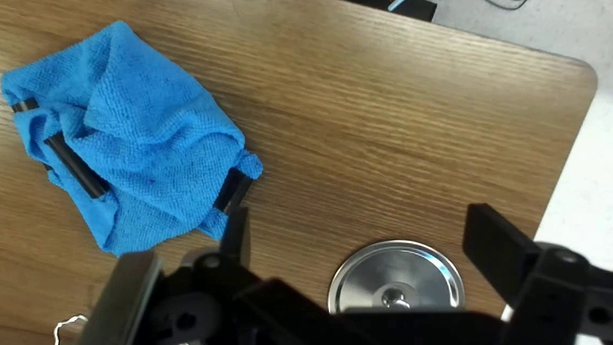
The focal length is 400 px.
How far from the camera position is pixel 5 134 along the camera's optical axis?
10.69 inches

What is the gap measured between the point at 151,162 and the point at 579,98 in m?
0.283

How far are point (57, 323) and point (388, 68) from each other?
0.307m

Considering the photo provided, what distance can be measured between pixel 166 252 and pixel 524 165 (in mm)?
260

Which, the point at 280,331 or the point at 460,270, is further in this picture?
the point at 460,270

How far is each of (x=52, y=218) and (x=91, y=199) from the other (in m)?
0.041

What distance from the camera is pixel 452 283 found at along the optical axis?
294 mm

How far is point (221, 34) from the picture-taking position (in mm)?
263

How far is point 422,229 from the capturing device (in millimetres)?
288

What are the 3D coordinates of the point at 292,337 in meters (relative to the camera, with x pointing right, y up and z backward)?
(-0.003, -0.032, -0.077)

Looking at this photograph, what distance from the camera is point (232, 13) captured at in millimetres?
260

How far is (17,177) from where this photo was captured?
10.88 inches

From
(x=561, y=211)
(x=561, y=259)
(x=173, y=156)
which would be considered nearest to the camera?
(x=561, y=259)

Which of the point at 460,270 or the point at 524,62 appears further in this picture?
the point at 460,270

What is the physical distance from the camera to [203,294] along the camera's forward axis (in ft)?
0.350

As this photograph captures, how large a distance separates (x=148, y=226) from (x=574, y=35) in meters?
1.099

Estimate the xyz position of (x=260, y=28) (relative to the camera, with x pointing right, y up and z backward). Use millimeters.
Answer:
(-30, 94, -262)

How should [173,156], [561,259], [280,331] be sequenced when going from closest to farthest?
1. [280,331]
2. [561,259]
3. [173,156]

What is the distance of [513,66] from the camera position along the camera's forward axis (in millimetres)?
267

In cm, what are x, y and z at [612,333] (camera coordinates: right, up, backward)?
(8.6, -4.6, -11.5)

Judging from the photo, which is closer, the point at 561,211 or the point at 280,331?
the point at 280,331

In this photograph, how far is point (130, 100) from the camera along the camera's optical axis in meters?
0.235

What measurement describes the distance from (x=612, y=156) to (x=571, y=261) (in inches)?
45.05
